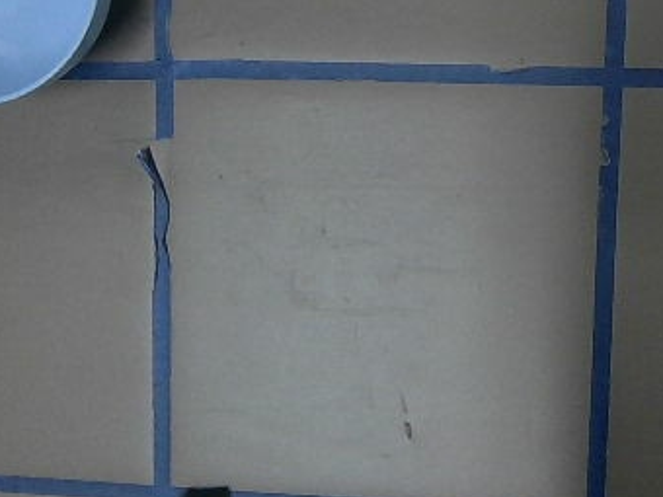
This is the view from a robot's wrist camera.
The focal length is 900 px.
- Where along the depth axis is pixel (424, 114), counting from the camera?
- around 0.472 metres
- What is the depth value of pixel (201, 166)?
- around 0.498 metres
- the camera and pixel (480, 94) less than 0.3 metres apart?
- no
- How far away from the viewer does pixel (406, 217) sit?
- around 0.482 metres
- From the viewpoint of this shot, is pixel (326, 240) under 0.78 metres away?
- yes
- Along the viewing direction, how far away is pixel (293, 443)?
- around 0.512 metres
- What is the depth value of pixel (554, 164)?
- around 0.463 metres
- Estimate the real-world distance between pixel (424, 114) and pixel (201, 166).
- around 0.124 metres
